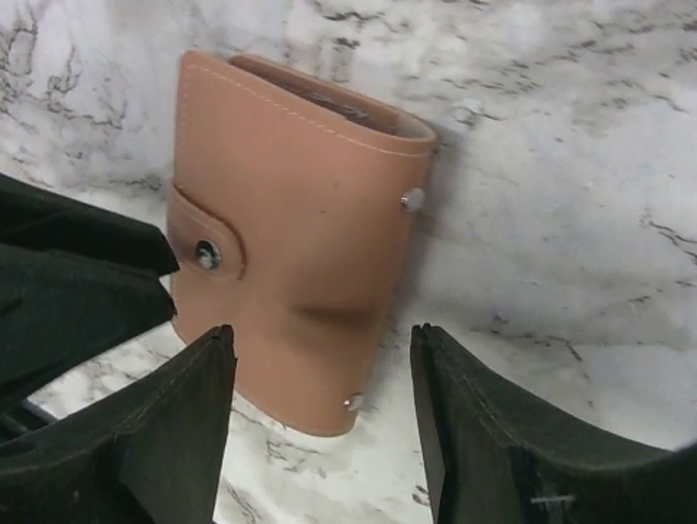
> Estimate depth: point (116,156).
It's 223mm away.
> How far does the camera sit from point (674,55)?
It's about 115mm away.
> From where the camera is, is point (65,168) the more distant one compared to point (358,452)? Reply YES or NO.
YES
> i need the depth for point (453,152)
Roughly 147mm from the viewpoint.
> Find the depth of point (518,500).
I'd estimate 60mm.
